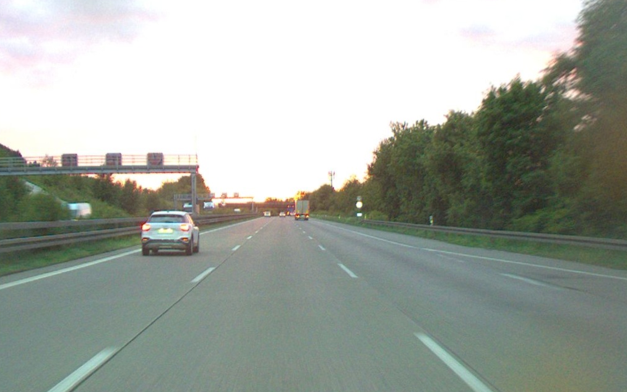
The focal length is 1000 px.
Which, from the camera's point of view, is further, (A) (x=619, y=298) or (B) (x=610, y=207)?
(B) (x=610, y=207)

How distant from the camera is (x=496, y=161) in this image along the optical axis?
6419cm

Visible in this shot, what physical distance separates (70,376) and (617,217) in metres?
34.6

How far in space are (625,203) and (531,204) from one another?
55.7ft

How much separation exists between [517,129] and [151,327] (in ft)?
156

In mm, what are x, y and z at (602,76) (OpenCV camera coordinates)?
(11651, -4588, 40429)

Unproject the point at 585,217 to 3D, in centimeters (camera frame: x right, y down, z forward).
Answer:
(1187, 91, 4368)

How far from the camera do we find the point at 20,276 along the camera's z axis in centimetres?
2419

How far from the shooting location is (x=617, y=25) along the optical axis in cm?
4786

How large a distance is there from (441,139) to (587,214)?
119 feet

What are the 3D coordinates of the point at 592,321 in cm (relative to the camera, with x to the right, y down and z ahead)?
(409, 176, 1469)

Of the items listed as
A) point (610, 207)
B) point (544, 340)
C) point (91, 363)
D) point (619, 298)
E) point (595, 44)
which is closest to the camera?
point (91, 363)

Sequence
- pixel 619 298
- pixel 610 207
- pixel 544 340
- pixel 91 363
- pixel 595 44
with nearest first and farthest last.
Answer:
1. pixel 91 363
2. pixel 544 340
3. pixel 619 298
4. pixel 610 207
5. pixel 595 44

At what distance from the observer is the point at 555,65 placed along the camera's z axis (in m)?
49.2

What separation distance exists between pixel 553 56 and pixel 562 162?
568 centimetres

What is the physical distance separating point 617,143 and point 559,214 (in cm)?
629

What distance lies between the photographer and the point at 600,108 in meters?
41.5

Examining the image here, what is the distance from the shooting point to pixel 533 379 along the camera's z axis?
9428mm

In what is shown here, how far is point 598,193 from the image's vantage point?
44.3m

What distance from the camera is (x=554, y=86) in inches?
1982

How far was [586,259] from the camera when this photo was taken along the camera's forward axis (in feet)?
106

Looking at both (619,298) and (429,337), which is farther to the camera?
(619,298)

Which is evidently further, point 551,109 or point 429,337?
point 551,109
